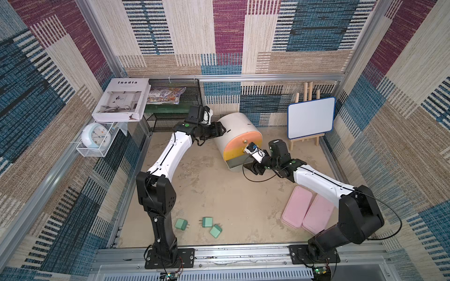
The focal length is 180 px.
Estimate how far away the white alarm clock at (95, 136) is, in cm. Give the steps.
Real size ≈ 9.5 cm
Edge pixels: (95, 123), (95, 148)
Apparent size = 148 - 123 = 25 px
Distance = focal length * real size / apparent size = 180 * 9.5 / 25 = 68.4 cm
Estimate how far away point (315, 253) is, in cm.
66.0
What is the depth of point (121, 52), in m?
0.86
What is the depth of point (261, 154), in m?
0.74
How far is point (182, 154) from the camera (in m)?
0.59
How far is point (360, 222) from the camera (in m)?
0.44
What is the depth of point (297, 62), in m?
0.92
